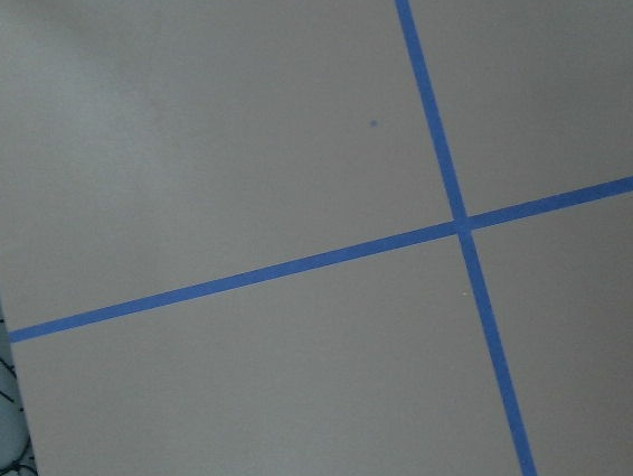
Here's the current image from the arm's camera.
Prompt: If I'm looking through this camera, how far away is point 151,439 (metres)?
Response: Around 0.416 m.

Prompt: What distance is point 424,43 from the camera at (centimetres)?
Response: Roughly 38.3 cm.

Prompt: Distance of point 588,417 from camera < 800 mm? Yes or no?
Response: yes

